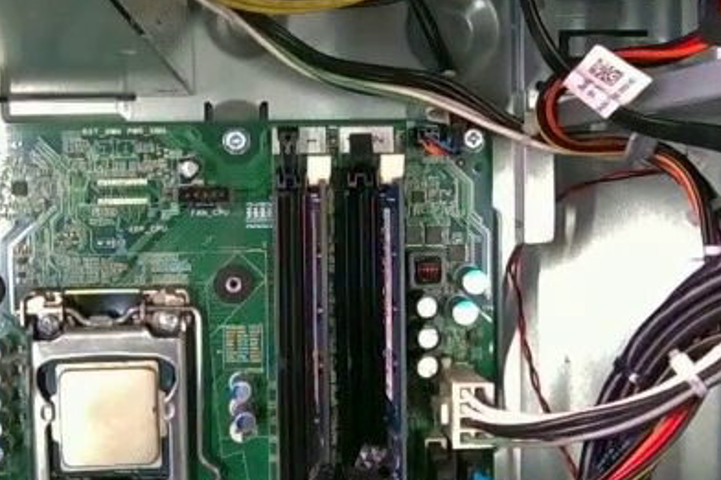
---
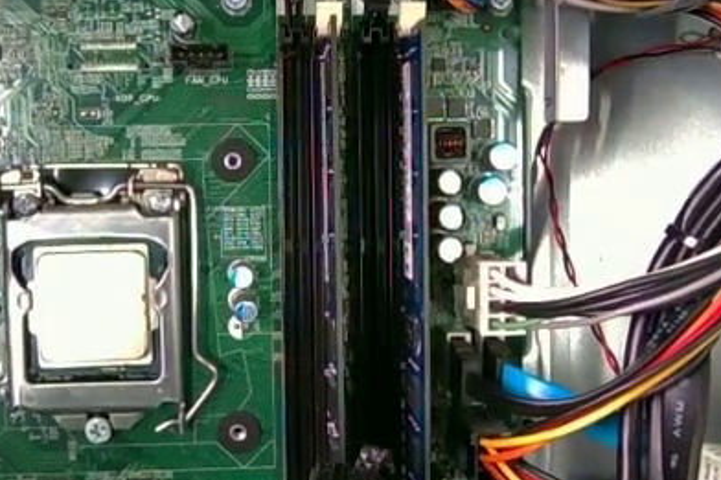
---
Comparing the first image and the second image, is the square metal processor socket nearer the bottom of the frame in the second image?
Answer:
No
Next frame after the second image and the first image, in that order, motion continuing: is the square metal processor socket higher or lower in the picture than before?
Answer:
Lower
